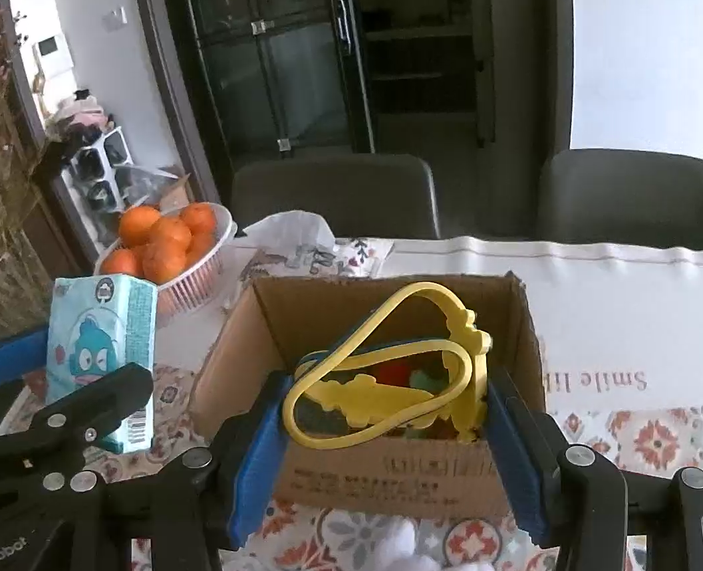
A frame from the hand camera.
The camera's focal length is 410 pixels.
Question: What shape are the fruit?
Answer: Round

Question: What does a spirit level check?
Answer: It checks whether a surface is perfectly horizontal or vertical.

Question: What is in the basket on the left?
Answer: It holds round orange fruit that look like oranges or tangerines.

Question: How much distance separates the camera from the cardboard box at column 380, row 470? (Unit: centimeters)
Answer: 24.3 centimetres

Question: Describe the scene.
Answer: Black and blue robot grippers reach over a table with a patterned cloth, where an open box sits with yellow looped items in front of it or inside. A basket of orange fruit and a light blue packet are on the left. Dark chairs and a dark glass-paned door are in the background.

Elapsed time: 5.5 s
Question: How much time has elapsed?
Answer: 5.5 seconds

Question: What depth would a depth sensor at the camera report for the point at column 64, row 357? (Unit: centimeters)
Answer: 14.4 centimetres

